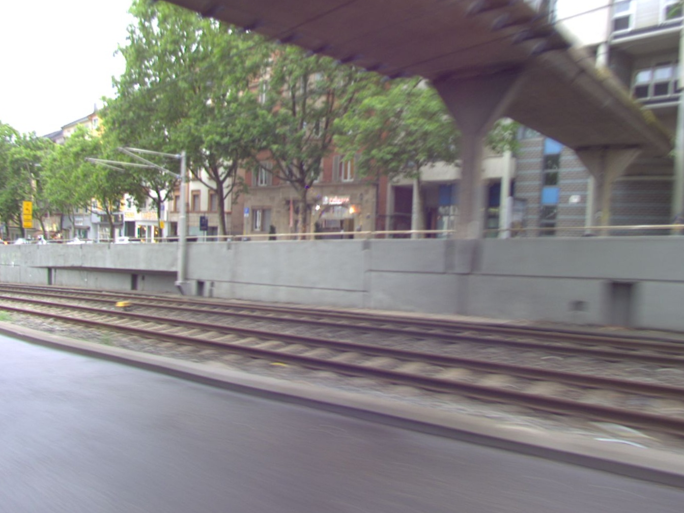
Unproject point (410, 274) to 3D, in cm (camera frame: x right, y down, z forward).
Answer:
(186, 46, 1385)

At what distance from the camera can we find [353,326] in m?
12.7

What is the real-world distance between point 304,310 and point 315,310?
390mm

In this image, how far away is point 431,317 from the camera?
43.6ft

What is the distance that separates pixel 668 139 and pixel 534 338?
55.9ft

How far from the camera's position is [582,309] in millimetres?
11382

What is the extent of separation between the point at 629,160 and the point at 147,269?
2109 cm

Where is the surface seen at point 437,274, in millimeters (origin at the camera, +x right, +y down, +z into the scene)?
(2488, 443, 13352)

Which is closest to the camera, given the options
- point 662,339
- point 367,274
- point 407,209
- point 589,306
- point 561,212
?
point 662,339

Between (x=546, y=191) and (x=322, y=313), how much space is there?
1932cm

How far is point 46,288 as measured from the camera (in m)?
31.2

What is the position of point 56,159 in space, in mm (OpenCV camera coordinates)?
(-35350, -11739, 61391)

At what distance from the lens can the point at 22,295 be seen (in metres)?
28.2

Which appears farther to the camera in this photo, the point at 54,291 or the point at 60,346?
the point at 54,291

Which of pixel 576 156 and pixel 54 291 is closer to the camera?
pixel 576 156

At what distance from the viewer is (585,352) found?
8099 millimetres

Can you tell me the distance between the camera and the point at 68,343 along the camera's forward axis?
9.73 meters

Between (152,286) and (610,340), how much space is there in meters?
19.9

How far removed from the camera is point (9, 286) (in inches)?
1392

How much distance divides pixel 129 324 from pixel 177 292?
22.6ft

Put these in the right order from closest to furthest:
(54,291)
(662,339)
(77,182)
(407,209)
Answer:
1. (662,339)
2. (54,291)
3. (407,209)
4. (77,182)

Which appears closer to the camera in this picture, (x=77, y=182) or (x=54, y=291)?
(x=54, y=291)

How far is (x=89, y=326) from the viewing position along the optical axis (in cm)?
1455
